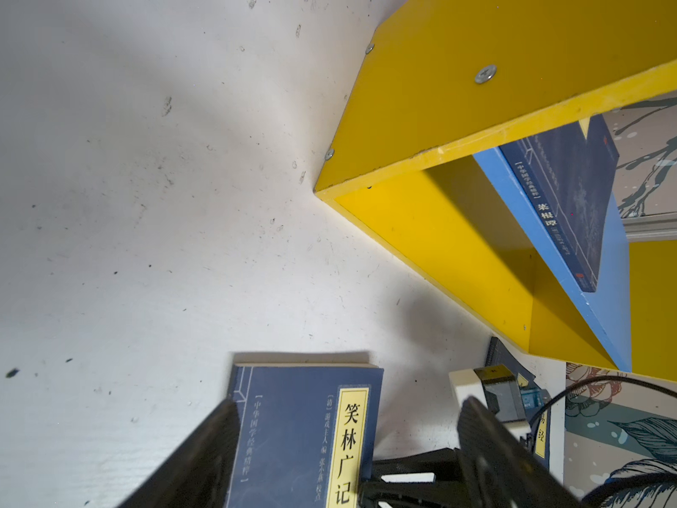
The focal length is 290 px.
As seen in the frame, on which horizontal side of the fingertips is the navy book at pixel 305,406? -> Left
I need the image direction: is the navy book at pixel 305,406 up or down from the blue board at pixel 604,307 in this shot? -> Down
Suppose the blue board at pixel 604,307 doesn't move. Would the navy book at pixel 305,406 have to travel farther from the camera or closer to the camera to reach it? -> Farther
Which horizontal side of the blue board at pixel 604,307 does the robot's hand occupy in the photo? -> Left
